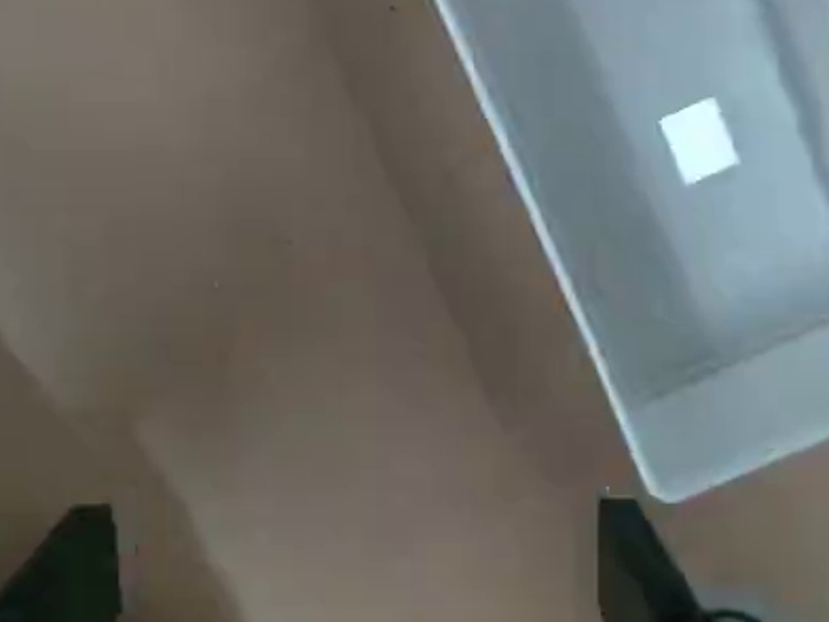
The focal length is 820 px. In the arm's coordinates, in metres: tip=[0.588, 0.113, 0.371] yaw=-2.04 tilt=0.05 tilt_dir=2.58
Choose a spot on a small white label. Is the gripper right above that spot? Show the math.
Small white label: pixel (698, 140)
Spot straight below the gripper: (399, 212)
Gap right in the picture ≈ 0.184 m
Gap up in the picture ≈ 0.043 m
Picture right, in the arm's axes = (cos(yaw), sin(yaw)) = (cos(-2.04), sin(-2.04)) = (-0.452, -0.892)
Picture up, in the arm's axes = (-sin(yaw), cos(yaw)) = (0.892, -0.452)
Move = gap right × picture right + gap up × picture up = 0.184 × (-0.452, -0.892) + 0.043 × (0.892, -0.452) = (-0.045, -0.184) m
Target = tip + move = (0.588, 0.113) + (-0.045, -0.184) = (0.543, -0.071) m
Distance to move = √((-0.045)² + (-0.184)²) = 0.189 m
Lined up (within 0.02 m)? 0.189 ≥ 0.02, so no
